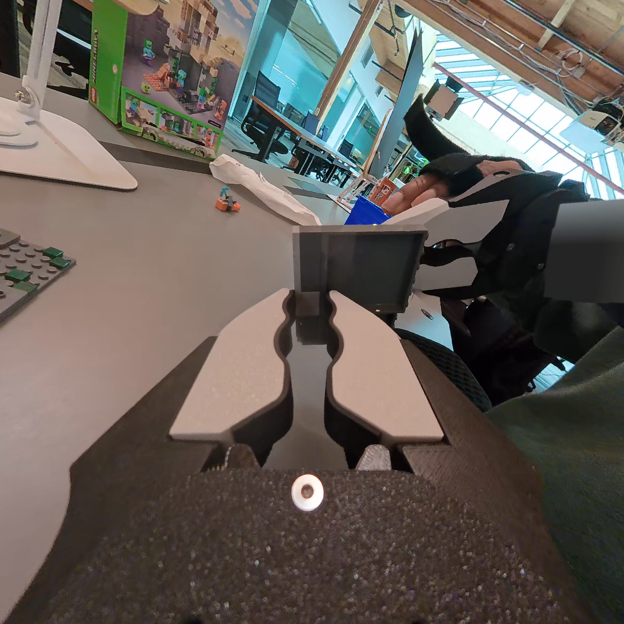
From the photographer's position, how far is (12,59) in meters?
0.93

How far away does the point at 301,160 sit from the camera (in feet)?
13.05

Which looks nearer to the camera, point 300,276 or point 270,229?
point 300,276

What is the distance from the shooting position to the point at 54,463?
0.12 meters

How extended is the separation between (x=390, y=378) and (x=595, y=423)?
8.54 inches

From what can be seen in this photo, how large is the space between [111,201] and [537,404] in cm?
46.1

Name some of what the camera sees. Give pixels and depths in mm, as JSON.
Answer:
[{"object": "green lego box", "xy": [162, 77], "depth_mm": 411}, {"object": "white paper bag", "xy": [266, 192], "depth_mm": 503}, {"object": "blue bin", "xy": [368, 213], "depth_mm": 733}, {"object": "grey baseplate", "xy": [27, 273], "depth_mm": 164}]

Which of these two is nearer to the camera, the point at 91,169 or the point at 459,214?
the point at 459,214

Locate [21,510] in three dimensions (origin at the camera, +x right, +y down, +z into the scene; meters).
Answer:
(-0.113, 0.077, 0.102)

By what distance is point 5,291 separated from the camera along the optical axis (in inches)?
5.88

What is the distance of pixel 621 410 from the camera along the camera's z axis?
0.18 metres

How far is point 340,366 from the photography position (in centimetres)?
8.2

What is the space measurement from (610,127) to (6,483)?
5.38 m

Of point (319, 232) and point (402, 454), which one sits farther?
point (319, 232)

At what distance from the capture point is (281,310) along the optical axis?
0.357 ft

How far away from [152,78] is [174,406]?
0.55m

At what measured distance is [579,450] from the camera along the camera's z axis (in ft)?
0.58

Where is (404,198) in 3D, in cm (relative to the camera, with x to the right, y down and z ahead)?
(6.7, -8.1, 18.8)
